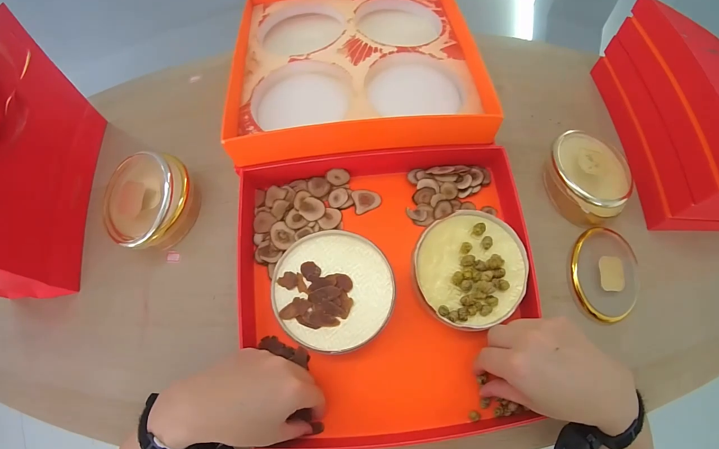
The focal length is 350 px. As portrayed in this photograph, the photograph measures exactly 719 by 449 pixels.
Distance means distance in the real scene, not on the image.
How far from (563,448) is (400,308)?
0.728 feet

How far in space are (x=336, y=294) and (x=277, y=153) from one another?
16.2cm

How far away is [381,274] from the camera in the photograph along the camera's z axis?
0.321 m

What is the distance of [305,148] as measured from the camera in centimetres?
36.1

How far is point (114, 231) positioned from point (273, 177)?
0.214 metres

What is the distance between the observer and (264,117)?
0.391 m

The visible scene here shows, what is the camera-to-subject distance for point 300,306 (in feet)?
1.032

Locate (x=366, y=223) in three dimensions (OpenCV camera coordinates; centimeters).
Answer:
(0.7, -0.1, 37.5)

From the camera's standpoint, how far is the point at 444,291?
0.318m

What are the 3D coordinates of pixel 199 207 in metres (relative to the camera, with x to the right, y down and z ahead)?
(-0.196, -0.024, 0.395)

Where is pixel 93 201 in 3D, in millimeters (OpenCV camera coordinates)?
(-406, -47, 416)

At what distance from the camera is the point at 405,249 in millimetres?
367

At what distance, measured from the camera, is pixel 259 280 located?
0.361 meters

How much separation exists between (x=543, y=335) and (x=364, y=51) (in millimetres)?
366

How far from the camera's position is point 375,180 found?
391mm

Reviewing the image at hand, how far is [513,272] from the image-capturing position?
318mm
